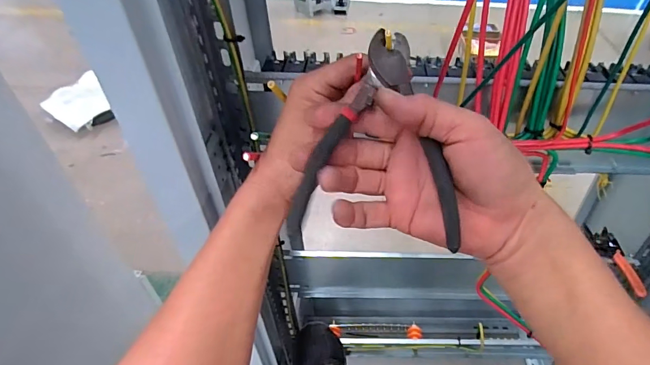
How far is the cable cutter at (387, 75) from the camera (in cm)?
26.8
